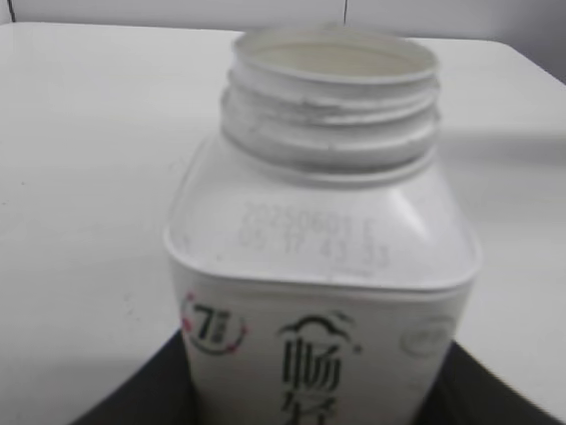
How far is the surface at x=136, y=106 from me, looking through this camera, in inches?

Close to 14.6in.

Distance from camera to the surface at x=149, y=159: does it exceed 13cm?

Yes

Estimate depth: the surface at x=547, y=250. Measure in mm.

234mm, roughly.

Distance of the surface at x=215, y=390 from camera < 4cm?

No

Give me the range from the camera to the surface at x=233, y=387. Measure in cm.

Somewhere near 8.2cm.

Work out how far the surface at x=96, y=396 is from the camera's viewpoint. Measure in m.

The depth is 0.165m.

